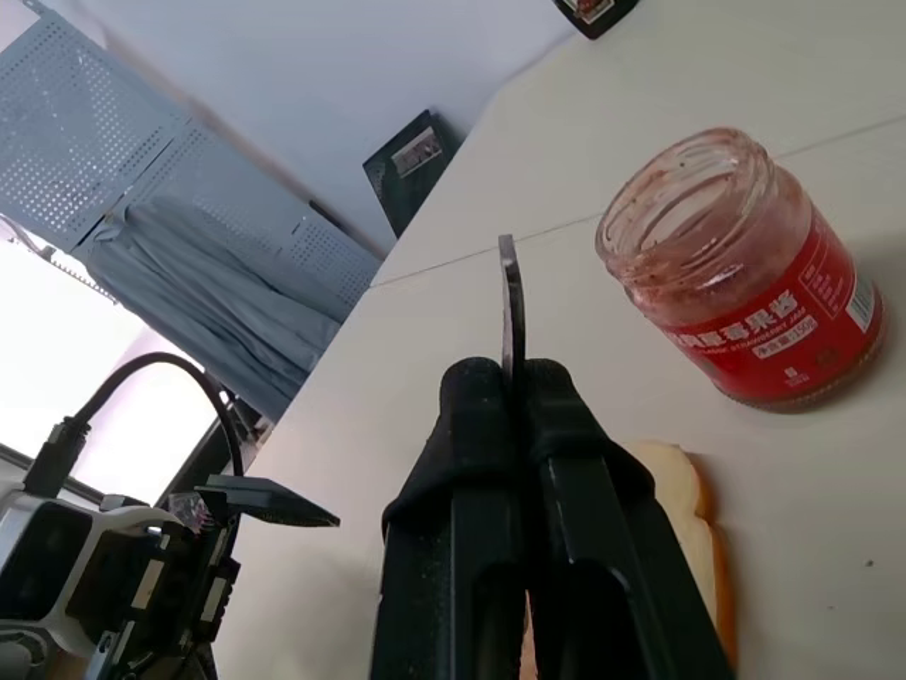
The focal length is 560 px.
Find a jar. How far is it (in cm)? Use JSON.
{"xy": [738, 278], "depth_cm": 15.4}
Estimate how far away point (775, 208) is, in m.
0.151
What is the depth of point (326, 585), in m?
0.355
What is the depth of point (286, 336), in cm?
139.4
